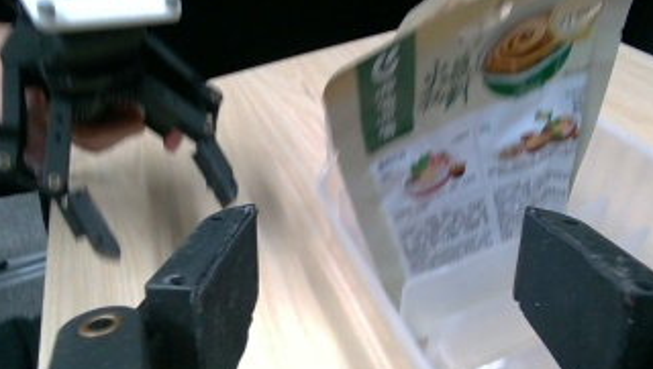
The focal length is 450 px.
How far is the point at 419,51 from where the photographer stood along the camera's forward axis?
15.7cm

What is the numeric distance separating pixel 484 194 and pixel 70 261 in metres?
0.285

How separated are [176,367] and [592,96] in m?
0.194

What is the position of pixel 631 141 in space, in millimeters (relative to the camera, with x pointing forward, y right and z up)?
(218, 155, 22)

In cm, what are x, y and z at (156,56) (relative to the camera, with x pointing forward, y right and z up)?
(26.3, -9.8, 7.4)

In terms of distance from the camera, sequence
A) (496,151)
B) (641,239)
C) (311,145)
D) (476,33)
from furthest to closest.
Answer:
(311,145), (641,239), (496,151), (476,33)

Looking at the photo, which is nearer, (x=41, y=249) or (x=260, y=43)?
(x=260, y=43)

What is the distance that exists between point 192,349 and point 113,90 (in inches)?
8.91

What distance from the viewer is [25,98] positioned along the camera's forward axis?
0.754 feet

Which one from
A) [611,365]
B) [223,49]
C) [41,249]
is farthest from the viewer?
[41,249]

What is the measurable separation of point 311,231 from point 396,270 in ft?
0.363

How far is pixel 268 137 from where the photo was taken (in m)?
0.416

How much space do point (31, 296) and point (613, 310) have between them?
4.465 feet

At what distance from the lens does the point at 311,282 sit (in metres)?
0.286

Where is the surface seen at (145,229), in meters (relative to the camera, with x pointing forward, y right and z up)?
(0.340, -0.136, -0.034)

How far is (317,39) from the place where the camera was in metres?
1.118

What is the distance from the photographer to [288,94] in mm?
472

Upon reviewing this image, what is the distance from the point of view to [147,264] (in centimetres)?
31.2

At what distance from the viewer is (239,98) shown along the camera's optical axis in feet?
1.564

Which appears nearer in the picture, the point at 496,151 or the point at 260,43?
the point at 496,151

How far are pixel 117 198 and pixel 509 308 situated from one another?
1.011 feet

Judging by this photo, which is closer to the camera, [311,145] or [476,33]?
[476,33]

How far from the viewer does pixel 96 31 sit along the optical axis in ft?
0.748
